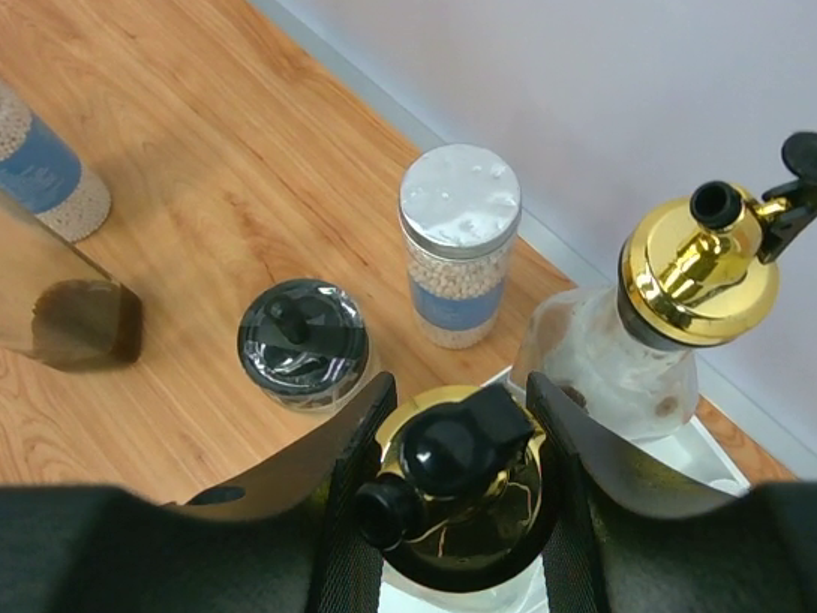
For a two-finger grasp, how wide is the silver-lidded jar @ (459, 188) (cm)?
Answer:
Somewhere near 5 centimeters.
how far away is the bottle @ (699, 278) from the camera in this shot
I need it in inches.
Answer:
Around 5 inches.
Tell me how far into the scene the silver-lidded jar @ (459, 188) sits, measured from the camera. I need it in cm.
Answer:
It's roughly 27 centimeters from the lens.
